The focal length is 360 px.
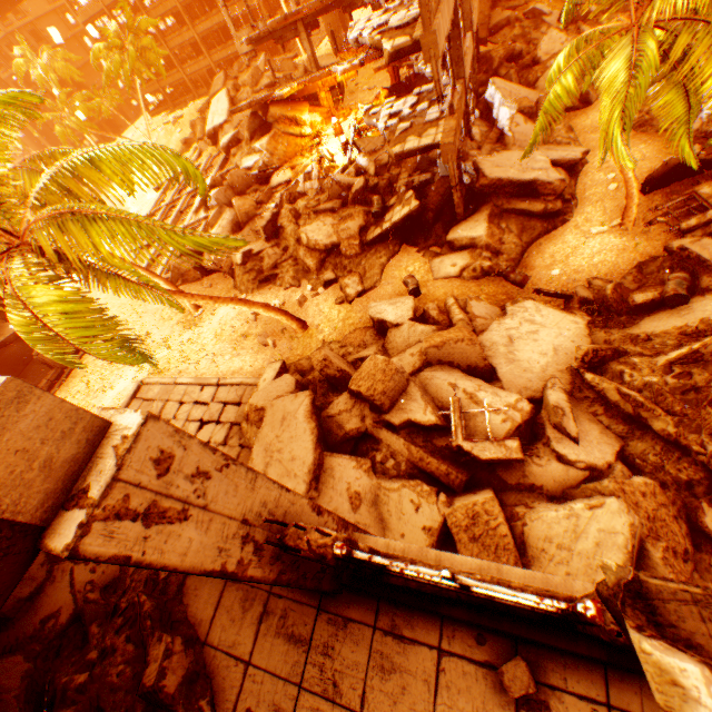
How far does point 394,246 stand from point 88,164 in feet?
36.1

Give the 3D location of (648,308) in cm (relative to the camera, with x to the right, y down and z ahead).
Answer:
(857, -139, 1045)

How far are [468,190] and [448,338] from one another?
28.4 feet

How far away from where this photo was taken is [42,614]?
396 cm

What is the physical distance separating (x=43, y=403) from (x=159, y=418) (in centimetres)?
42

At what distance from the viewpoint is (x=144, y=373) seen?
18.1 metres

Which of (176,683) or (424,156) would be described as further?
(424,156)

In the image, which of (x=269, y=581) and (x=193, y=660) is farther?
(x=193, y=660)

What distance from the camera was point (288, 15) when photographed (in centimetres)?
1934

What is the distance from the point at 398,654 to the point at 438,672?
0.33 metres

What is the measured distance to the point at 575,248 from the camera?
13086 mm

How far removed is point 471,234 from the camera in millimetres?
13656

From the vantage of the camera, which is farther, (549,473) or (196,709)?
(549,473)

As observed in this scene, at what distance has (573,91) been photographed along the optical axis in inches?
312

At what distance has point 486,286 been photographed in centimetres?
1342

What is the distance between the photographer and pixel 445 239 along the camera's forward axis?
1515 cm

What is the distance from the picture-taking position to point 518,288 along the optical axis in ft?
43.5

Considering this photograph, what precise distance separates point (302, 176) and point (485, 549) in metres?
21.1

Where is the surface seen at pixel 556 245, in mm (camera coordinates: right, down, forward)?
(7619, -4200, 13508)

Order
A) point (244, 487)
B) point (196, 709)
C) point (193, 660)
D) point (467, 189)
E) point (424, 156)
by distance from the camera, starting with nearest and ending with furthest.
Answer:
point (244, 487) < point (196, 709) < point (193, 660) < point (467, 189) < point (424, 156)

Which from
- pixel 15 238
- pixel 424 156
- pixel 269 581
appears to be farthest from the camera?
pixel 424 156

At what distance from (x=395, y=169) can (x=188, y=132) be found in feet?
139

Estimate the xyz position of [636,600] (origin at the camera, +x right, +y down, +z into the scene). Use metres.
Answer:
(0.69, 0.60, 0.87)
